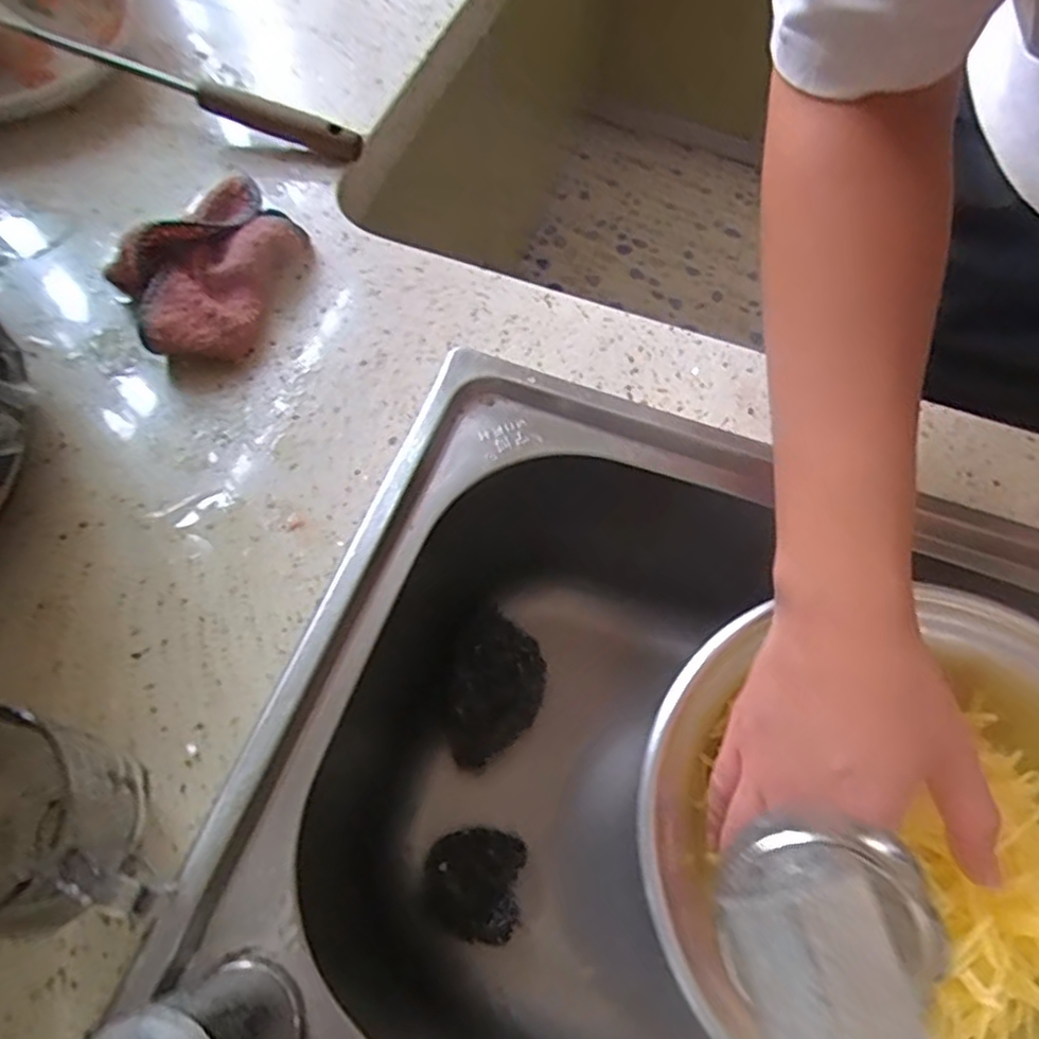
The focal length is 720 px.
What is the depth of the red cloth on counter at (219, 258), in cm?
45.0
